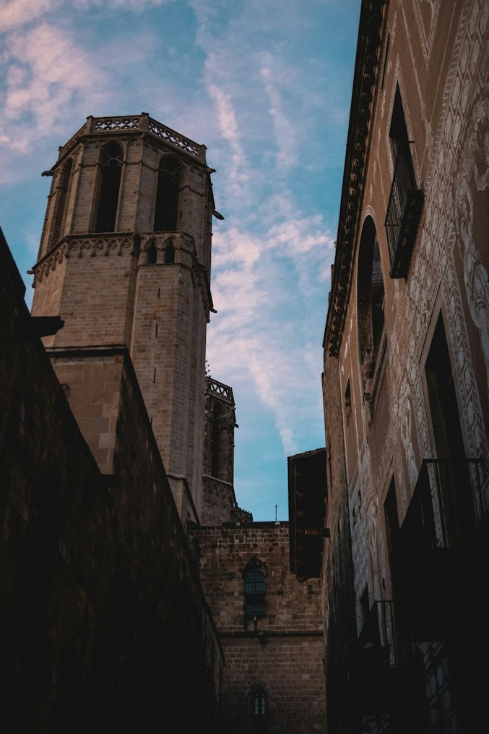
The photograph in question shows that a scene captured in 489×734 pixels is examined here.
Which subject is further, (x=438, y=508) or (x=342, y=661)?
(x=342, y=661)

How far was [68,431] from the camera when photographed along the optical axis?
8.79 meters

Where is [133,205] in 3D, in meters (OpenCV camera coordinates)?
(-5.65, -8.28, 37.89)

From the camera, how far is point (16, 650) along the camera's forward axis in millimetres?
6939

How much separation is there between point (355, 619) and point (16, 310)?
31.0 ft

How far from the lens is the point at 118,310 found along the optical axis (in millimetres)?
33952

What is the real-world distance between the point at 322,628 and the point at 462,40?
24.1 m

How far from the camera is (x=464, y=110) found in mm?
6167

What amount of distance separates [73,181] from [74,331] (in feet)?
33.1

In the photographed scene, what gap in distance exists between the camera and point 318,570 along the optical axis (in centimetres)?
2701

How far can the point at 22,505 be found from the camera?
24.0 feet

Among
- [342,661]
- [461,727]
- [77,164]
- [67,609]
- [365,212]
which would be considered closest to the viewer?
[461,727]

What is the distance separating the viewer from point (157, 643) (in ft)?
43.1

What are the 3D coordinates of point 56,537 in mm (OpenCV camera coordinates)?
(-2031, 1836, 8120)

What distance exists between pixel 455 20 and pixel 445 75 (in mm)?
486

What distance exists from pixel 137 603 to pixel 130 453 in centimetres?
231

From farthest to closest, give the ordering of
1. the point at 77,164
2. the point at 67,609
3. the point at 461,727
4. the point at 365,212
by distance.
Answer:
the point at 77,164, the point at 365,212, the point at 67,609, the point at 461,727

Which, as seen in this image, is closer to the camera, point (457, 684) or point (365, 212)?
point (457, 684)

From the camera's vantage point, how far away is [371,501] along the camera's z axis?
11.8 meters

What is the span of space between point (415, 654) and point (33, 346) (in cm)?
547

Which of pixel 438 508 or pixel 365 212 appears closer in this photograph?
pixel 438 508

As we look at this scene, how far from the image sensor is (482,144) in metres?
5.72

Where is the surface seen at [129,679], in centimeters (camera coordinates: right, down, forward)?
(-164, 444, 1085)
